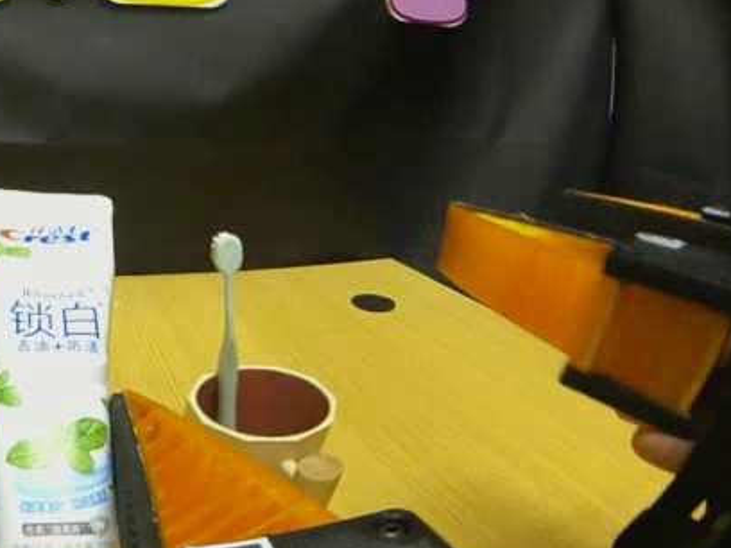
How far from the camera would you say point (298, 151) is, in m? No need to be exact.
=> ~0.68 m
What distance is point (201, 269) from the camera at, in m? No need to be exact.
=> ~0.66 m
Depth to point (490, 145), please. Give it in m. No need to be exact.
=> ~0.87 m
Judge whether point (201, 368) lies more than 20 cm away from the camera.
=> yes
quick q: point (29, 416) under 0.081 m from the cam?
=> no
